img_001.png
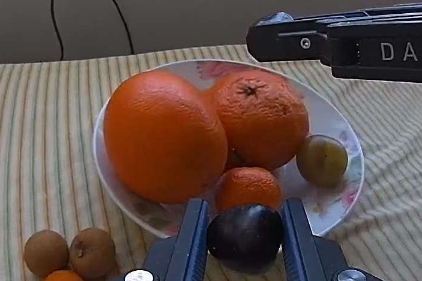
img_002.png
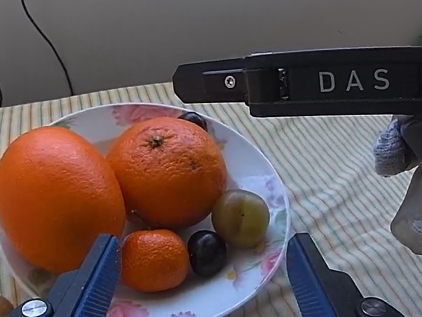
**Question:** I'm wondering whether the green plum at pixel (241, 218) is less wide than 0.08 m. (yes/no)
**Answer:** Yes

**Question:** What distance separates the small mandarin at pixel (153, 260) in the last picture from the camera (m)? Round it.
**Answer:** 0.16 m

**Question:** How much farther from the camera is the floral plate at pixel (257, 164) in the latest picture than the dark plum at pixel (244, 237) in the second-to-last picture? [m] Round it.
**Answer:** 0.14 m

